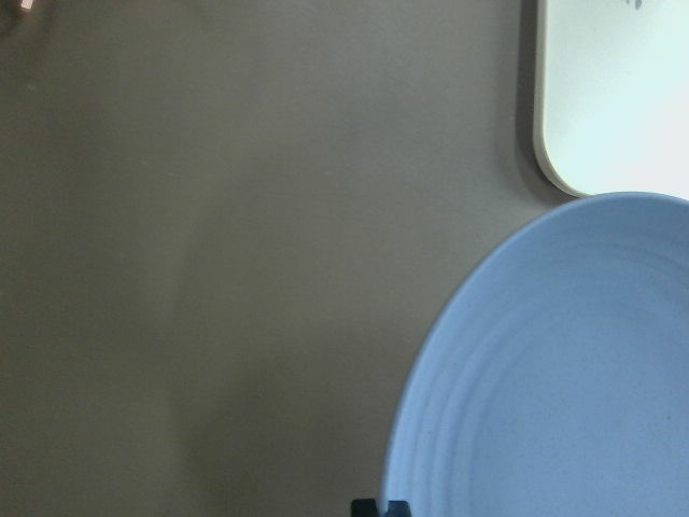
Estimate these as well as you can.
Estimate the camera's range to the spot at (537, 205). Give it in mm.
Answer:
306 millimeters, roughly.
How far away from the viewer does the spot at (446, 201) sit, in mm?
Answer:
277 millimeters.
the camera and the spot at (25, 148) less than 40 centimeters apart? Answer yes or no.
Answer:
Yes.
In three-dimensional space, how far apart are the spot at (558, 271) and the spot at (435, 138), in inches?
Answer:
I get 4.7 inches.
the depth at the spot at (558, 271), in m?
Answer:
About 0.189 meters from the camera.
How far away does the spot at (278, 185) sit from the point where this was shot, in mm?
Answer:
235 millimeters.
